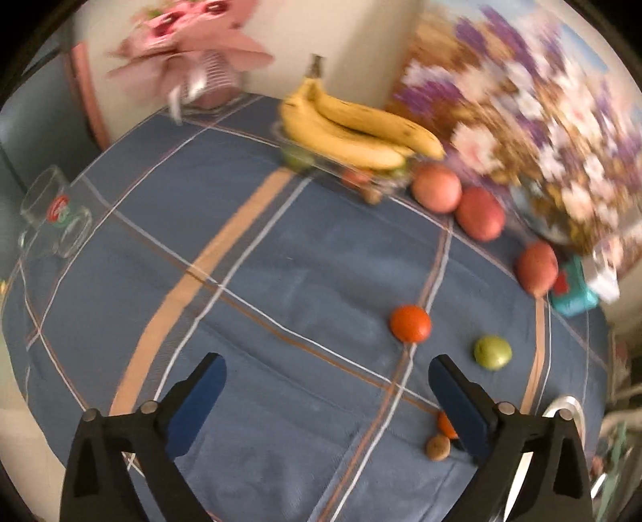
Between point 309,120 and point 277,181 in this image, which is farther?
point 277,181

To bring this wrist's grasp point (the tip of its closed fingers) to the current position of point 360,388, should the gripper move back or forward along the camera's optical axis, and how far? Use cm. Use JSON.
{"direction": "forward", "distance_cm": 7.8}

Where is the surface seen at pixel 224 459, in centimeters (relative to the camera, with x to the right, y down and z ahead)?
(-8.8, 15.5, 16.2)

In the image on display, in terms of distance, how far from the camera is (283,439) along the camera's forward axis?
0.180 meters

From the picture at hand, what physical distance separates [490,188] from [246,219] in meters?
0.358

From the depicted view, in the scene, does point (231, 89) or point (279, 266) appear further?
point (231, 89)

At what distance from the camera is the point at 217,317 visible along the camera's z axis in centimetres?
21.5

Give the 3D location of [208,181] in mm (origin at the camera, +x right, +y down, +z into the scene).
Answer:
(-154, -134, 283)

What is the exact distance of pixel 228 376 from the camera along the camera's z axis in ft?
0.640

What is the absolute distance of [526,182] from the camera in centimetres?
26.0

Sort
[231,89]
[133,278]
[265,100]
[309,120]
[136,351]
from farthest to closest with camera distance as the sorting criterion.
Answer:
[265,100]
[231,89]
[309,120]
[133,278]
[136,351]

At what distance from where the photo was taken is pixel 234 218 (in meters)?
0.263

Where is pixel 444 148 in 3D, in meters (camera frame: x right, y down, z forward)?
(0.179, -0.199, 0.298)

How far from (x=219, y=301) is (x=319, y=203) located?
163 mm

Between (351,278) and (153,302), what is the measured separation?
20.9 centimetres

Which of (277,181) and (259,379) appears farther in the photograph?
(277,181)

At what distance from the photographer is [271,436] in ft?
0.588

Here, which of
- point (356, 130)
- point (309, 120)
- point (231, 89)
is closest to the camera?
point (309, 120)

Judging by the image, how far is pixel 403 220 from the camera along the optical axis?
11.70 inches

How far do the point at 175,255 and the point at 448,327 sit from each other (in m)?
0.310

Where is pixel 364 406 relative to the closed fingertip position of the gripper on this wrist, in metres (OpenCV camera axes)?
(0.036, 0.078, 0.071)

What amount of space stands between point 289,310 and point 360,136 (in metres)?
0.227

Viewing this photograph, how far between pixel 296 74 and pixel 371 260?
41.3 centimetres

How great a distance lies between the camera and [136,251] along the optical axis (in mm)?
227

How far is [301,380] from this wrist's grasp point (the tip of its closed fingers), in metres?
0.092

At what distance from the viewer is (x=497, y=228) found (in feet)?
0.907

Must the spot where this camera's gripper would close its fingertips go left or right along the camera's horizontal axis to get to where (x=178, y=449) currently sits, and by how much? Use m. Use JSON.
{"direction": "left", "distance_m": 0.047}
